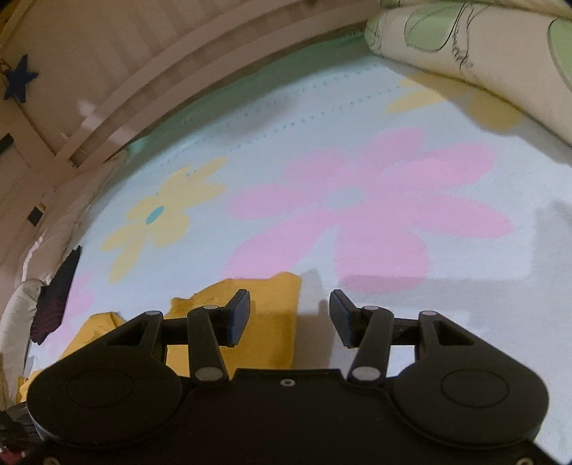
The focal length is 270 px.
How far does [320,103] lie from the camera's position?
418 millimetres

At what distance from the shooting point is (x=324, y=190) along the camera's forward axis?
0.889 ft

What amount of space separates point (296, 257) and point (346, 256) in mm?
46

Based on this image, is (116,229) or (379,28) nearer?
(379,28)

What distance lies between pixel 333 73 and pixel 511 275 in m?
0.528

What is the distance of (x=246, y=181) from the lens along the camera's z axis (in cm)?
35.4

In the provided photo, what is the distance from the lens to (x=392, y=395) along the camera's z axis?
0.158ft

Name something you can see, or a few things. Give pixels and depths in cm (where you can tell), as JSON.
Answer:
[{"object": "leaf-print pillow", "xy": [482, 47]}, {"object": "sheet", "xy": [357, 214], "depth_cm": 23.1}]

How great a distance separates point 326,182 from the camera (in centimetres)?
27.7

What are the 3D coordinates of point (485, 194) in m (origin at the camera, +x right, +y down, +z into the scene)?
(0.165, -0.036, 0.179)

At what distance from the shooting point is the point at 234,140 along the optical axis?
1.544ft

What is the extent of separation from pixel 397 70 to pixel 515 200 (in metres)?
0.357

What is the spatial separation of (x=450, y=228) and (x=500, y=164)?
95mm

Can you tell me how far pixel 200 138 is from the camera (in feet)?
1.905

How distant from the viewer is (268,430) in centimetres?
4.1

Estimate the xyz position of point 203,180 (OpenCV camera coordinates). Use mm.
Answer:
(-141, -94, 424)

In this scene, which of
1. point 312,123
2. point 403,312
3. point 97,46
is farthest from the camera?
point 97,46

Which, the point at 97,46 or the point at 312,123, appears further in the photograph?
the point at 97,46
